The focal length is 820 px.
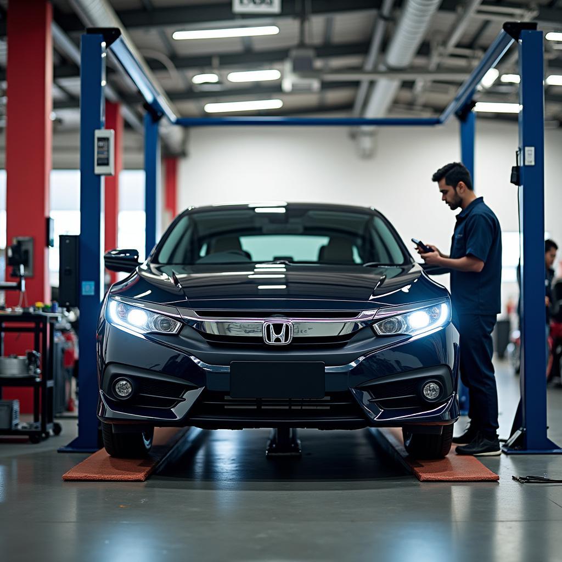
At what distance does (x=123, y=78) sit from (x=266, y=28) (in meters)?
3.81

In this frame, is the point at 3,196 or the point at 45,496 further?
the point at 3,196

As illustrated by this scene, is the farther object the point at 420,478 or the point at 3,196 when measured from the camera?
the point at 3,196

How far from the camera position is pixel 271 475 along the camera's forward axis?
402 centimetres

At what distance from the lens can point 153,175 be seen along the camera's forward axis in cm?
750

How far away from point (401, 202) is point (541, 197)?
15.0 meters

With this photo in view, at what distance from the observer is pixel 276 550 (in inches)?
106

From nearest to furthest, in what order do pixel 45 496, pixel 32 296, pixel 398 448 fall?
pixel 45 496 < pixel 398 448 < pixel 32 296

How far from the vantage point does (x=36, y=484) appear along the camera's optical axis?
151 inches

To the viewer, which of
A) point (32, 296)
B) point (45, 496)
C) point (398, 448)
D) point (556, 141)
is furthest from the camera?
point (556, 141)

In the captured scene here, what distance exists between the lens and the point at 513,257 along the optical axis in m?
20.2

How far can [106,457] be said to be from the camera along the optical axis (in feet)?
14.2

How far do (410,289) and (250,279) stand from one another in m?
0.76

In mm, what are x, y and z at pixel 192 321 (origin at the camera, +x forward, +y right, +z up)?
(3627, -390, -177)

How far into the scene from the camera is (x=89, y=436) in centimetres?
481

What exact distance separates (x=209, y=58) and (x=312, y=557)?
13.0 m

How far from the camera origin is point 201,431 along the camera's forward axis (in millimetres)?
5656

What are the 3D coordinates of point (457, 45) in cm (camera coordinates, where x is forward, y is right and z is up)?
(1491, 320, 426)

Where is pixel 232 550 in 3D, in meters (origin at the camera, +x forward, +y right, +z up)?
(2.70, -0.16, -0.88)

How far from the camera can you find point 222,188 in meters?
19.7

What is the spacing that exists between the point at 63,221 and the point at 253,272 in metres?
16.9

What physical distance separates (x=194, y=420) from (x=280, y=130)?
16.8 metres

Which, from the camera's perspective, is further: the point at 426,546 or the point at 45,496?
the point at 45,496
